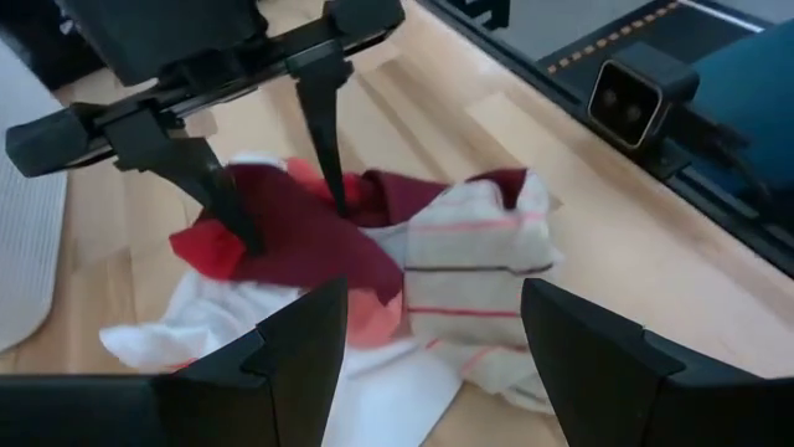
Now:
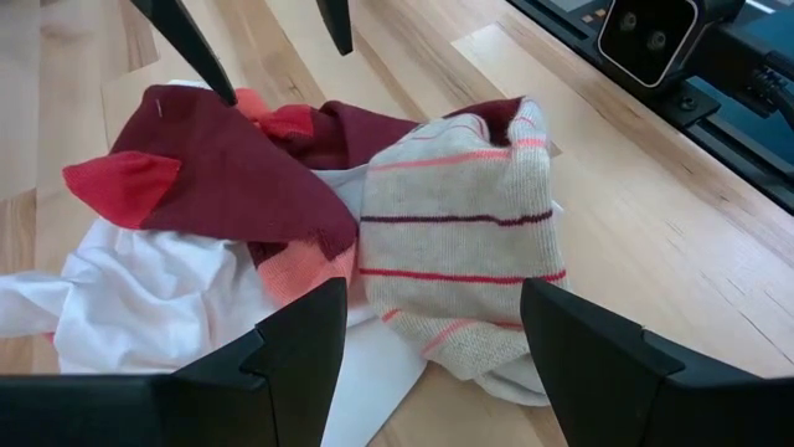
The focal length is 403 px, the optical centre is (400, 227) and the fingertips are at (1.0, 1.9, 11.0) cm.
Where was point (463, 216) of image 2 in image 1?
[486, 266]
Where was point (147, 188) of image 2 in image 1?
[231, 248]
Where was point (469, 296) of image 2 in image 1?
[494, 327]
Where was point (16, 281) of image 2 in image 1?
[167, 327]
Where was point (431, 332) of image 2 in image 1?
[465, 356]
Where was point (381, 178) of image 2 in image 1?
[420, 237]
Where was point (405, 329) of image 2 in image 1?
[444, 355]
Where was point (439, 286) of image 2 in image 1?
[471, 320]
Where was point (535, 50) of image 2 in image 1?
[536, 114]
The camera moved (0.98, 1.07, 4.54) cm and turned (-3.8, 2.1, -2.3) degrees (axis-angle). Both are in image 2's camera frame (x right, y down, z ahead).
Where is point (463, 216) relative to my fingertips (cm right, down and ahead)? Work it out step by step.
Same point in image 1: (486, 266)
Lens distortion: small
Without the rotation = (486, 266) rotated by (3.8, -2.1, 2.3) degrees = (469, 242)
Disparity in y = 242 − 216 = 26 px
Pixels from centre = 242 − 227 = 15 px
Depth = (focal length × move down − pixels from centre × move ahead) ÷ disparity = (403 × 1.07 − 15 × 4.54) ÷ 26 = (431.21 − 68.1) ÷ 26 = 363.11 ÷ 26 = 14.0 cm
Right of the camera = (x − centre x) × depth ÷ focal length = (463 − 400) × 14.0 ÷ 403 = 2.2 cm
Down from the camera = (y − centre y) × depth ÷ focal length = (216 − 227) × 14.0 ÷ 403 = -0.4 cm
Offset = (right, down, depth) − fingertips = (2.2, -0.4, 14.0) − (1.0, 1.9, 11.0) = (1.2, -2.3, 3.0) cm
Between the fingers? no
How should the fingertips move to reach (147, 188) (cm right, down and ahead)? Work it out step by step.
Same point in image 1: (231, 248)
Lens distortion: small
Without the rotation = (231, 248) rotated by (3.8, -2.1, 2.3) degrees = (213, 214)
Disparity in x = 213 − 147 = 66 px
Pixels from centre = 213 − 400 = -187 px
Depth = (focal length × move right − pixels from centre × move ahead) ÷ disparity = (403 × 0.98 − (-187) × 4.54) ÷ 66 = (394.94 − (-848.98)) ÷ 66 = 1243.92 ÷ 66 = 18.8 cm
Right of the camera ≈ -12.0 cm
Down from the camera ≈ -1.8 cm
Offset = (right, down, depth) − fingertips = (-12.0, -1.8, 18.8) − (1.0, 1.9, 11.0) = (-13.0, -3.7, 7.8) cm
Between the fingers? no
